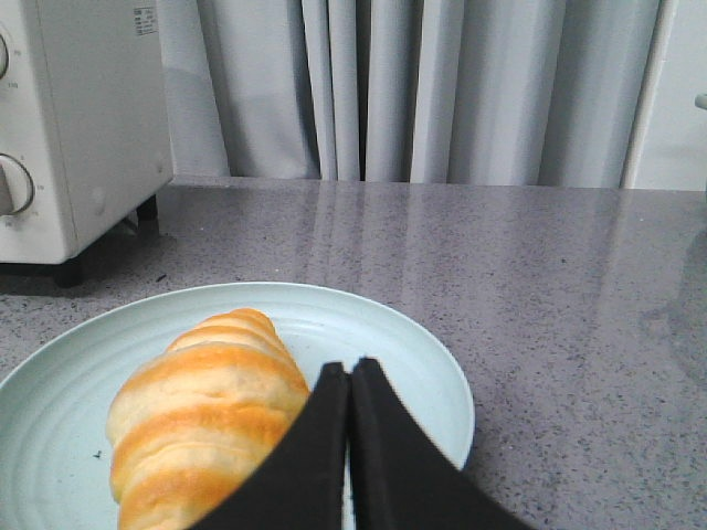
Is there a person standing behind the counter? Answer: No, nobody is visible.
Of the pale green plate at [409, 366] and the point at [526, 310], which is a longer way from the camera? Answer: The point at [526, 310]
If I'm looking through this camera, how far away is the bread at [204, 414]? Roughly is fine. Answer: Approx. 196 mm
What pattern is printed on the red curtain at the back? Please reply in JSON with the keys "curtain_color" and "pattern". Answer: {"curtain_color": "pale grey, not red", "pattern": "none visible, it looks plain"}
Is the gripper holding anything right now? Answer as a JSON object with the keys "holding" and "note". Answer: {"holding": null, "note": "The dark gripper fingers have nothing visible gripped between them."}
